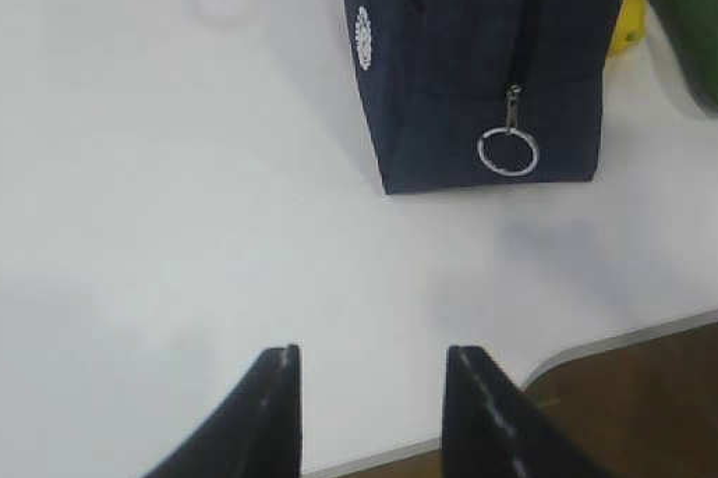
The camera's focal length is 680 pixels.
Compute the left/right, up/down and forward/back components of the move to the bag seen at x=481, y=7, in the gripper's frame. right: 49 mm, up: 50 mm, forward: 209 mm
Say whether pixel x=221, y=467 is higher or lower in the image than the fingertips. lower
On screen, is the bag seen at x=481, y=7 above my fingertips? yes
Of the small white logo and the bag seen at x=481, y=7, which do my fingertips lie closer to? the bag
